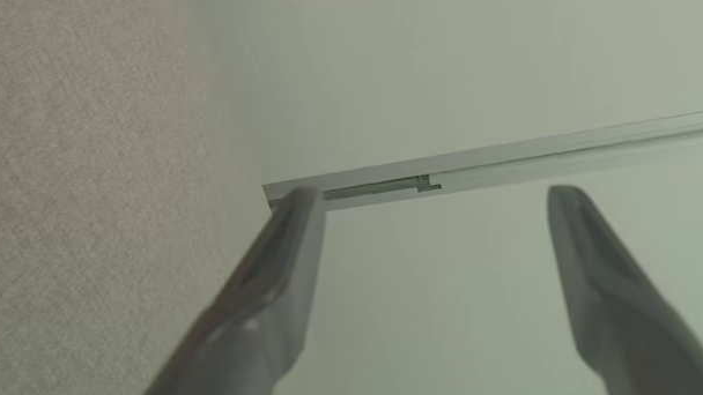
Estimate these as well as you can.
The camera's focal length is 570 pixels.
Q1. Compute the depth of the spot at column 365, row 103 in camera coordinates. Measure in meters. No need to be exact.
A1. Approx. 0.55 meters

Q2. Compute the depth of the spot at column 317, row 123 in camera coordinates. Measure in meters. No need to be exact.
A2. Approx. 0.57 meters

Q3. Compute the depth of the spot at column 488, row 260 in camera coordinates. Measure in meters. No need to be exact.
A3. Approx. 0.66 meters

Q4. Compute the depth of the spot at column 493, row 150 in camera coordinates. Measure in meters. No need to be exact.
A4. Approx. 0.56 meters

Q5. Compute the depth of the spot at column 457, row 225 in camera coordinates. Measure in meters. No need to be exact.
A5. Approx. 0.63 meters

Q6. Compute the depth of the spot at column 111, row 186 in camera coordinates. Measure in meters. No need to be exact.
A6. Approx. 0.27 meters

